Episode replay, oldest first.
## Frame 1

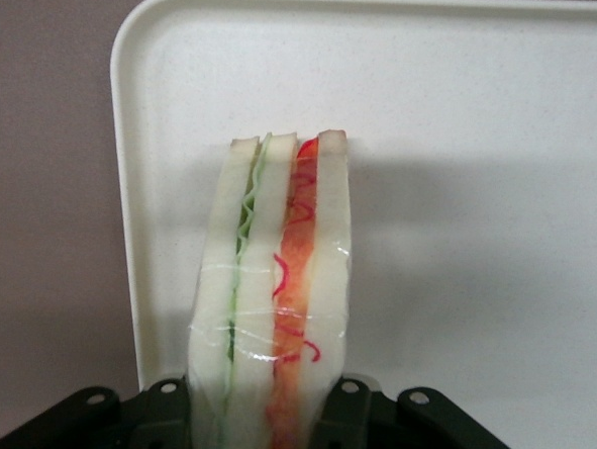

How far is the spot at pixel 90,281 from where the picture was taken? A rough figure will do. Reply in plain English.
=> The depth at the spot at pixel 90,281 is 202mm.
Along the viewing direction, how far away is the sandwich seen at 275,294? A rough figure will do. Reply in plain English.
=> From the viewpoint of this photo, the sandwich seen at 275,294 is 112mm away.
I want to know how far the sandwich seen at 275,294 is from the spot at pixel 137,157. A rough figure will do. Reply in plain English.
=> As the crow flies, the sandwich seen at 275,294 to the spot at pixel 137,157 is 109mm.
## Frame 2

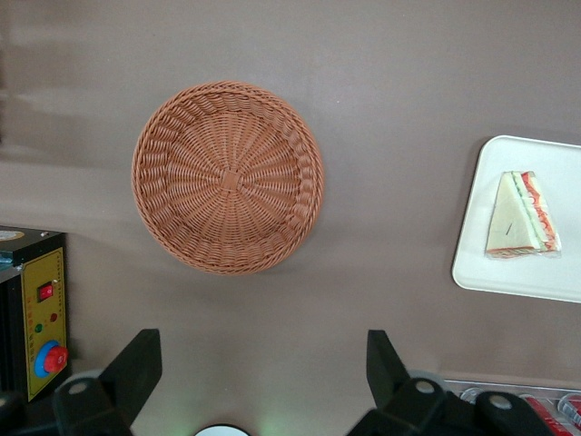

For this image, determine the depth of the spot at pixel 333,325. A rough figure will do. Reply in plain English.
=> Looking through the camera, the spot at pixel 333,325 is about 643mm away.
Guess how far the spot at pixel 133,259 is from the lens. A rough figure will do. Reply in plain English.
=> Seen from the camera, the spot at pixel 133,259 lies at a depth of 617mm.
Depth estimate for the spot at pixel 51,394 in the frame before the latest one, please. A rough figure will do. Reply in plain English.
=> In camera coordinates, the spot at pixel 51,394 in the frame before the latest one has a depth of 220mm.
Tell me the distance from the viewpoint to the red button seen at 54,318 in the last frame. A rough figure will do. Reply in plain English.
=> The range from the camera to the red button seen at 54,318 in the last frame is 596mm.
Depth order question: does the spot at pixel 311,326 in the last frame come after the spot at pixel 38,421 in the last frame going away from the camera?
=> Yes
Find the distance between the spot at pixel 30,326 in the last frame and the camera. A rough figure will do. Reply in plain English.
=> Looking through the camera, the spot at pixel 30,326 in the last frame is about 541mm away.
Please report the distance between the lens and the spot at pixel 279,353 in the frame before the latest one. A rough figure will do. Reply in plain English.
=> The spot at pixel 279,353 in the frame before the latest one is at a depth of 105mm.
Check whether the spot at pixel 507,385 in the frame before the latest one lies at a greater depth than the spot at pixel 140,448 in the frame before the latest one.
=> Yes
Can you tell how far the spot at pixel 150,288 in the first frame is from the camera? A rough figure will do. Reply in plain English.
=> The spot at pixel 150,288 in the first frame has a depth from the camera of 198mm.
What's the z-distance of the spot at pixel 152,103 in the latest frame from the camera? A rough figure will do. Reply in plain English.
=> The camera is separated from the spot at pixel 152,103 in the latest frame by 562mm.
